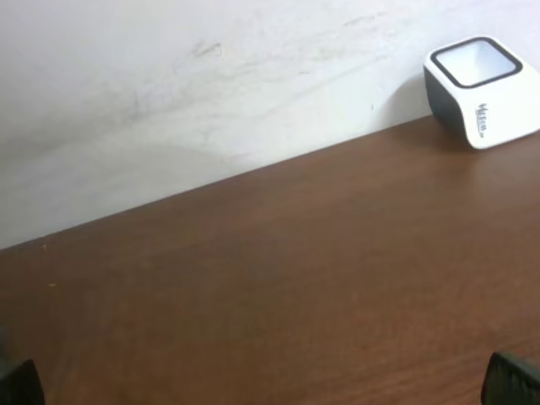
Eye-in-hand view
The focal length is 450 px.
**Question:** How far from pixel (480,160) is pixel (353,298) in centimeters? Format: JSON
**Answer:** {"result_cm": 23.2}

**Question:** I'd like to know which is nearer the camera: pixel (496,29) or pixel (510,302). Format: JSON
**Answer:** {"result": "pixel (510,302)"}

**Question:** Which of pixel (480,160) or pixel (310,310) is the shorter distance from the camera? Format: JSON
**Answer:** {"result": "pixel (310,310)"}

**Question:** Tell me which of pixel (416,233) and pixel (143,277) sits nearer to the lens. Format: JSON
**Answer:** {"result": "pixel (416,233)"}

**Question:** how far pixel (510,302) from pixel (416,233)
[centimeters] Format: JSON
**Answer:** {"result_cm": 11.0}

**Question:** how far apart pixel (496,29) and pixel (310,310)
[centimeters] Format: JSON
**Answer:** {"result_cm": 44.9}

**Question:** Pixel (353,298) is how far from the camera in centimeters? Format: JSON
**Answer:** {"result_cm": 35.6}

